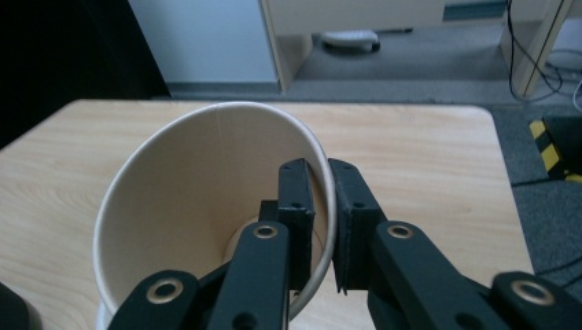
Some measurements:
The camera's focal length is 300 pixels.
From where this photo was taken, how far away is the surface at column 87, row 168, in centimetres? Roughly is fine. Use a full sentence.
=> The surface at column 87, row 168 appears at a camera distance of 46 centimetres.
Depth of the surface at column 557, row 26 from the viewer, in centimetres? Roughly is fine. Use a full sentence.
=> The camera sees the surface at column 557, row 26 at a depth of 111 centimetres.
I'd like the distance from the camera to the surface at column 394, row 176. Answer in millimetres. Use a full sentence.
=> The surface at column 394, row 176 lies at roughly 332 millimetres from the camera.
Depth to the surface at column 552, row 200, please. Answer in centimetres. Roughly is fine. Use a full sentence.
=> Looking through the camera, the surface at column 552, row 200 is about 95 centimetres away.
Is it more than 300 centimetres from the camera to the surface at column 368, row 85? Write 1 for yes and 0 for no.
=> 0
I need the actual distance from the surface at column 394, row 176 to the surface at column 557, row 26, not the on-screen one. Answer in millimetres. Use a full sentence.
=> Taking depth into account, the surface at column 394, row 176 and the surface at column 557, row 26 are 1294 millimetres apart.
